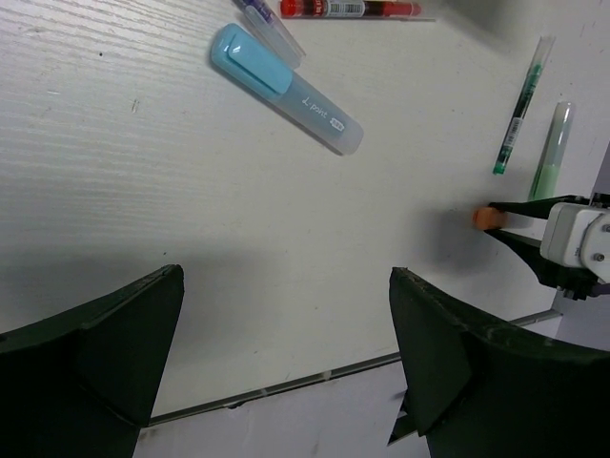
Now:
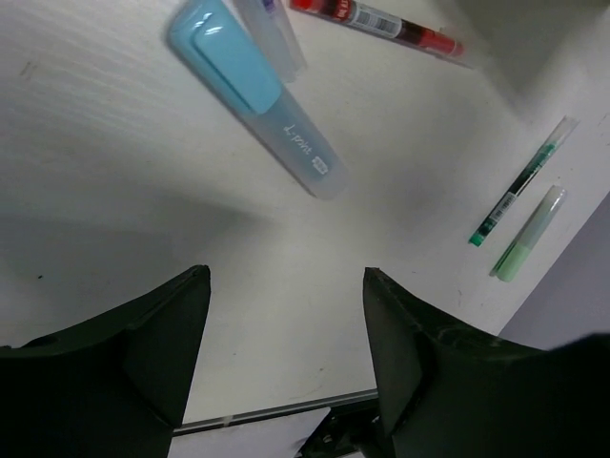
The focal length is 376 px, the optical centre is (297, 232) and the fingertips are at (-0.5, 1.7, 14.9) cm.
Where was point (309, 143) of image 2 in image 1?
[323, 109]
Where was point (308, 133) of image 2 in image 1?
[320, 101]
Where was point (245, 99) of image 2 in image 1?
[271, 86]
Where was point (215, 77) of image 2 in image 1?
[247, 77]
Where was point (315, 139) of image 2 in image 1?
[328, 105]
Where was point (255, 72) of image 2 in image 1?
[272, 65]
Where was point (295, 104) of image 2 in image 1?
[305, 82]
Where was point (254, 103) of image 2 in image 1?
[277, 88]
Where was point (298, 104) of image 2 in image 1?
[307, 82]
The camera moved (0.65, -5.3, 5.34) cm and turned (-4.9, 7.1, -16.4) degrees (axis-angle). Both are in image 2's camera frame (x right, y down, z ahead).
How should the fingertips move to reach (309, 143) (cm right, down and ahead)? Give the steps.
Match in image 1: (323, 109)
Lens distortion: small
Without the rotation = (323, 109) rotated by (4.9, -7.1, 16.4) degrees = (316, 80)
Parallax in y = 80 - 143 = -63 px
Pixels from centre = 80 - 232 = -152 px
Depth = (focal length * move down - pixels from centre * move ahead) / parallax = (376 * (-5.3) - (-152) * 5.34) / (-63) = (-1992.8 - (-811.68)) / (-63) = -1181.12 / (-63) = 18.7 cm
Right of the camera = (x - centre x) * depth / focal length = (309 - 297) * 18.7 / 376 = 0.6 cm
Down from the camera = (y - centre y) * depth / focal length = (143 - 232) * 18.7 / 376 = -4.4 cm
Offset = (right, down, depth) - fingertips = (0.6, -4.4, 18.7) - (-0.5, 1.7, 14.9) = (1.1, -6.1, 3.8) cm
Would closing now pinch that exact spot? no
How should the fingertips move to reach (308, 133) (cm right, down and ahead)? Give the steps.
Match in image 1: (320, 101)
Lens distortion: small
Without the rotation = (320, 101) rotated by (4.9, -7.1, 16.4) degrees = (316, 71)
Parallax in y = 71 - 133 = -62 px
Pixels from centre = 71 - 232 = -161 px
Depth = (focal length * move down - pixels from centre * move ahead) / parallax = (376 * (-5.3) - (-161) * 5.34) / (-62) = (-1992.8 - (-859.74)) / (-62) = -1133.06 / (-62) = 18.3 cm
Right of the camera = (x - centre x) * depth / focal length = (308 - 297) * 18.3 / 376 = 0.5 cm
Down from the camera = (y - centre y) * depth / focal length = (133 - 232) * 18.3 / 376 = -4.8 cm
Offset = (right, down, depth) - fingertips = (0.5, -4.8, 18.3) - (-0.5, 1.7, 14.9) = (1.0, -6.5, 3.4) cm
Would closing now pinch that exact spot? no
